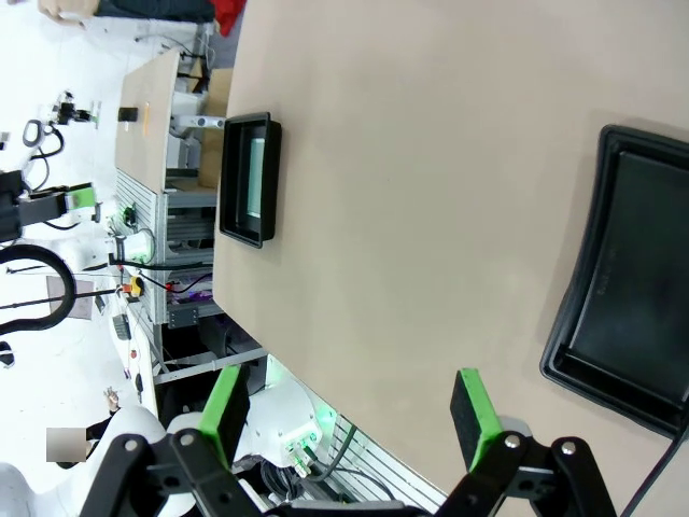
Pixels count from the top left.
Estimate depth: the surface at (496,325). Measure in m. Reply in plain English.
Roughly 0.32 m.
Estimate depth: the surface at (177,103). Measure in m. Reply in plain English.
Roughly 1.85 m.
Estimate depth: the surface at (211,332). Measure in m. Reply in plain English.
Roughly 2.31 m.
